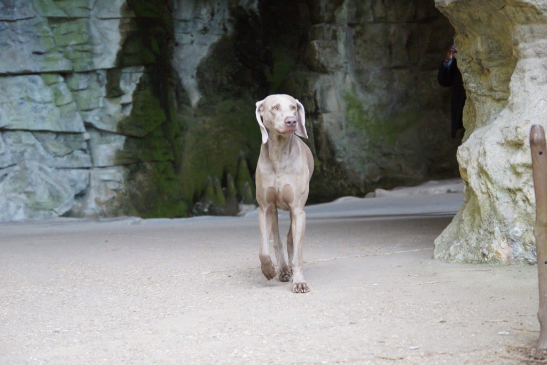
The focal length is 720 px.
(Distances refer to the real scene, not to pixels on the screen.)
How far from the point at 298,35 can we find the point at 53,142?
5405mm

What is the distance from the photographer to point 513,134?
17.7ft

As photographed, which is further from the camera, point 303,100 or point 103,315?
point 303,100

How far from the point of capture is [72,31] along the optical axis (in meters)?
12.4

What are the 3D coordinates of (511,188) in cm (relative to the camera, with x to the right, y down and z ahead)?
(178, 5, 539)

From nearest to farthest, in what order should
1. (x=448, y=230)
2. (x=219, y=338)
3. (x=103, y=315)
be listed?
1. (x=219, y=338)
2. (x=103, y=315)
3. (x=448, y=230)

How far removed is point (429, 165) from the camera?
14305 millimetres

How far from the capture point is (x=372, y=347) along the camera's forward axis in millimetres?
3373

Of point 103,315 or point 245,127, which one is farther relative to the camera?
point 245,127

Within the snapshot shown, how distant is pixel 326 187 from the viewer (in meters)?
14.3

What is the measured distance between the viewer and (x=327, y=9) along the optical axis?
45.9 feet

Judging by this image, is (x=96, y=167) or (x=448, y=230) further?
(x=96, y=167)

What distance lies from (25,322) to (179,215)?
9375 mm

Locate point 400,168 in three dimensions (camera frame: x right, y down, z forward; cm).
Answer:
(250, -28, 1420)

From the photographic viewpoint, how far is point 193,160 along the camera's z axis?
1418cm

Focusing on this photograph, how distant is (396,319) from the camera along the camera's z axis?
12.6 ft

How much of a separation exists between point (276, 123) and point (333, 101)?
9.28 meters

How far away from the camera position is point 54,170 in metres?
12.4

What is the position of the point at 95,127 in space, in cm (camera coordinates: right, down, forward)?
(-317, -97, 1285)

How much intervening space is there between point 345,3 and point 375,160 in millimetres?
3085

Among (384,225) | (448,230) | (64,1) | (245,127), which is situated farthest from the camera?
(245,127)

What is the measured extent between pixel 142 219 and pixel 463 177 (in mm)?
7103

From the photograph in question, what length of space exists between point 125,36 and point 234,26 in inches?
113
